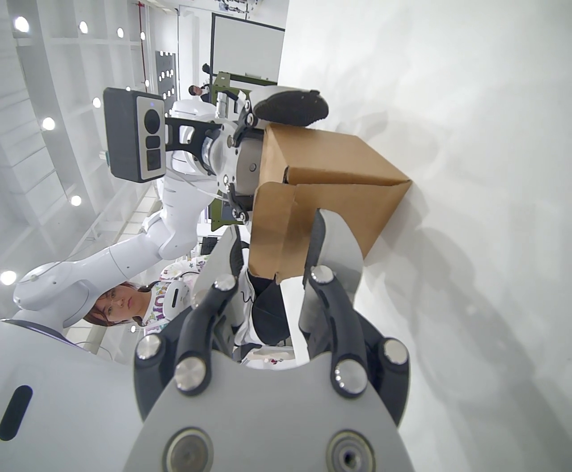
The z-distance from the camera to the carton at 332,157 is 12.2 centimeters.
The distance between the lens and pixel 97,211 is 462.5 centimeters.
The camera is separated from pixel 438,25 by 10.5 centimeters.
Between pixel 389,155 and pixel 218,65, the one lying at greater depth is pixel 218,65.
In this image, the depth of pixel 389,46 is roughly 14.4 centimeters.
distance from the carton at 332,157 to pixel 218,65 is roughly 144.6 centimeters
